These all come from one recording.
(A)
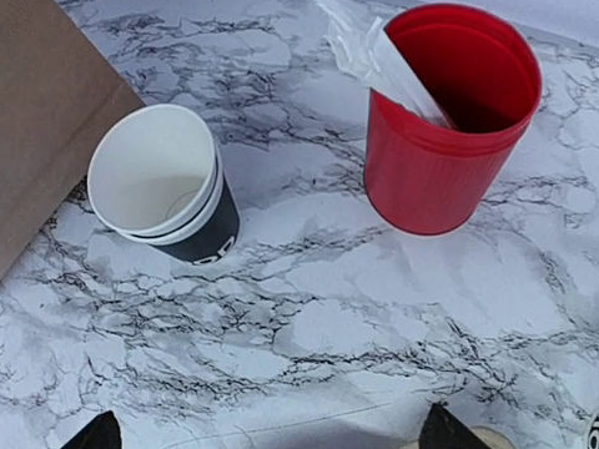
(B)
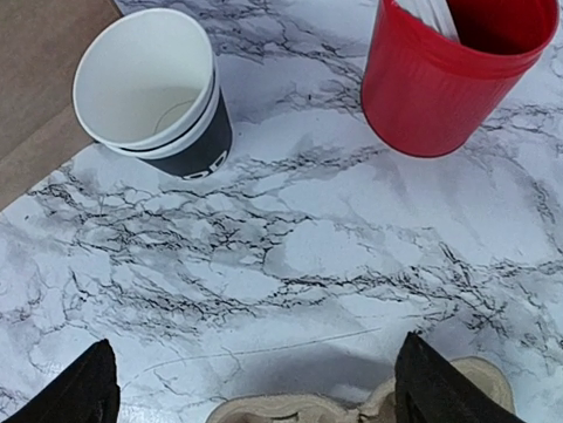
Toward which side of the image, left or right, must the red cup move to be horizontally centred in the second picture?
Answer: left
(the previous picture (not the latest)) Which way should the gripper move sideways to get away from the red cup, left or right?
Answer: left
